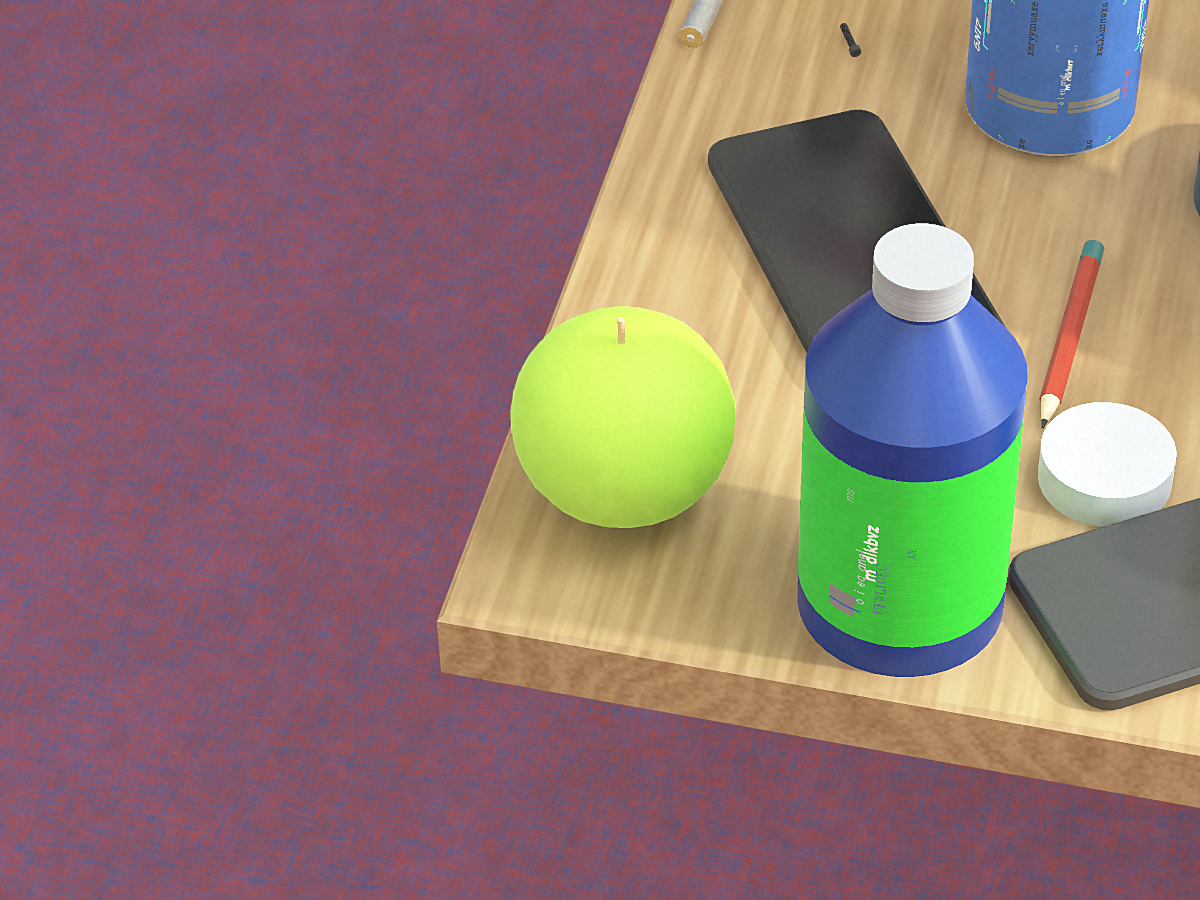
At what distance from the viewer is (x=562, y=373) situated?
3.484 ft

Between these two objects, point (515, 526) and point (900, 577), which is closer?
point (900, 577)

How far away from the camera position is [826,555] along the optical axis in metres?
1.03

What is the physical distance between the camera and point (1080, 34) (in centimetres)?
118.6

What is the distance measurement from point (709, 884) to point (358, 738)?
23.4cm

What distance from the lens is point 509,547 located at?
109.6 centimetres

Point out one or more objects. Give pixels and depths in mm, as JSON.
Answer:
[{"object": "bolt", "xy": [850, 41], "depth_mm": 1280}, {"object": "bottle", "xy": [909, 464], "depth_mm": 981}]

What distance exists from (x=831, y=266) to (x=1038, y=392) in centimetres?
9.3

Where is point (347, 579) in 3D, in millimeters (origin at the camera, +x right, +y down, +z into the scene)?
(-157, 81, 2002)

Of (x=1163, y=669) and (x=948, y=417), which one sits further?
(x=1163, y=669)

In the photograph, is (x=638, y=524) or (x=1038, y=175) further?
(x=1038, y=175)

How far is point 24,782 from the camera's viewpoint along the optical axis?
1894mm

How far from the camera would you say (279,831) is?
6.117ft

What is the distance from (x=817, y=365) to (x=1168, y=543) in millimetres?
161

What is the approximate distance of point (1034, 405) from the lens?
113.9 centimetres

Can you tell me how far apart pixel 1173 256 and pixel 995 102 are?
0.302 feet

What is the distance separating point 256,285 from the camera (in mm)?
2194

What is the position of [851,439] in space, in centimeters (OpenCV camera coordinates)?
(7.7, -0.3, 98.4)
